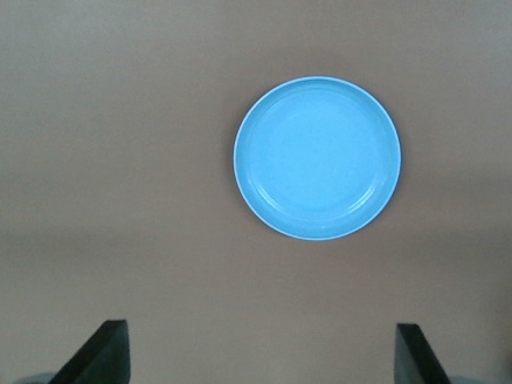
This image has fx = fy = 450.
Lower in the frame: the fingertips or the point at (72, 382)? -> The point at (72, 382)
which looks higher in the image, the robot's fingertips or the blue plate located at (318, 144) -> The blue plate located at (318, 144)
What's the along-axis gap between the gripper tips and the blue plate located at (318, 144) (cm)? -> 39.5 centimeters
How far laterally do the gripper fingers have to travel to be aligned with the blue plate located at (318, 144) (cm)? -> Right 4.1 centimeters
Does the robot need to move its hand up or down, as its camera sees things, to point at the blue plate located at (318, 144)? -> Up
